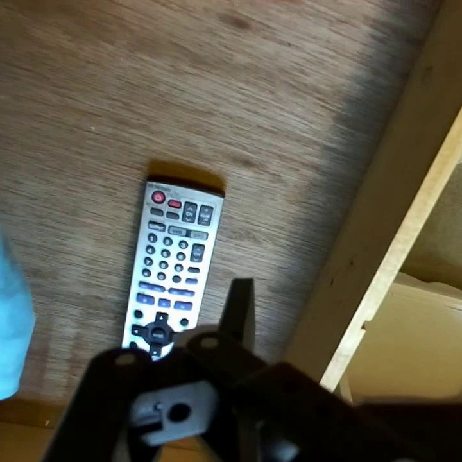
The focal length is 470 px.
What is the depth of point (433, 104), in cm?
24.2
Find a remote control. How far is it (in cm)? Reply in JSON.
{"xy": [181, 203], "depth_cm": 30.7}
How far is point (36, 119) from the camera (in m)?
0.284
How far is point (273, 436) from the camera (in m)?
0.099
